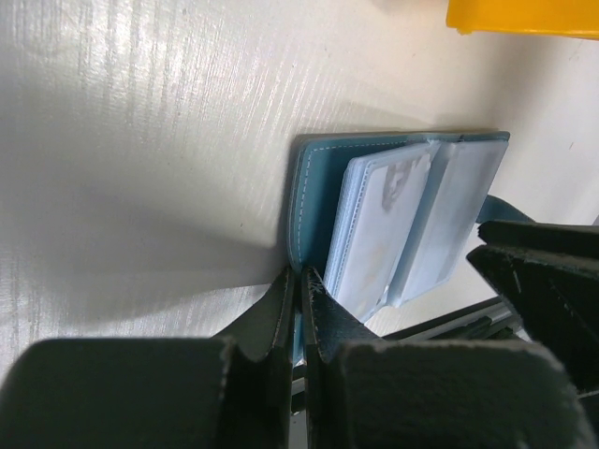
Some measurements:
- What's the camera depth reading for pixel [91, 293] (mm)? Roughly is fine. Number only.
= 101
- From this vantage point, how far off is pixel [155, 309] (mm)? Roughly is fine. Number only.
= 118
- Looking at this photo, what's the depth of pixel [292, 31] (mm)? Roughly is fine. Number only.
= 101
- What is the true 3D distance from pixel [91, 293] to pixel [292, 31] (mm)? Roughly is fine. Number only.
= 91
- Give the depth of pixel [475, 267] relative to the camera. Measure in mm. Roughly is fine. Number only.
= 198
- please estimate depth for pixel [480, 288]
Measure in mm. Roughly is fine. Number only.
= 364
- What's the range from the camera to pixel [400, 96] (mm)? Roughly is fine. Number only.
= 142
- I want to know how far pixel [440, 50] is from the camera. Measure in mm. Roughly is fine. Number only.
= 143
